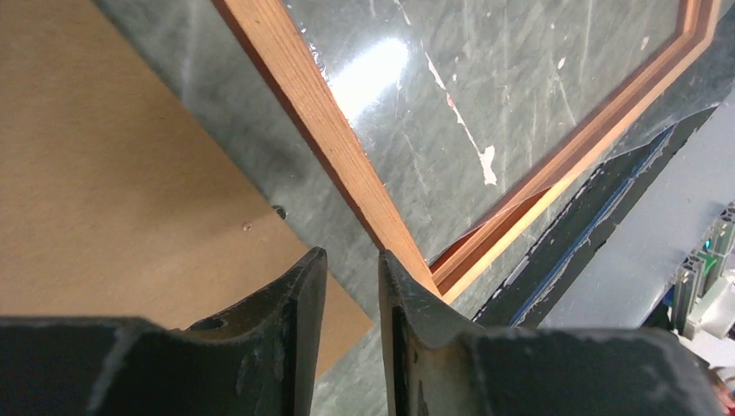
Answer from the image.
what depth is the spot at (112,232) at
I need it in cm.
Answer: That's 13.5 cm.
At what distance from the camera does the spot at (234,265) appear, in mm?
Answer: Approximately 169 mm.
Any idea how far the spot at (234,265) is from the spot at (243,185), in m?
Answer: Around 0.039 m, point to point.
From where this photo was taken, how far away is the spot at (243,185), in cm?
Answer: That's 15.5 cm.
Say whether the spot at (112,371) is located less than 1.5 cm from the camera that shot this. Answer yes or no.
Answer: No
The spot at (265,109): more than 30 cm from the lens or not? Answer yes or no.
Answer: No
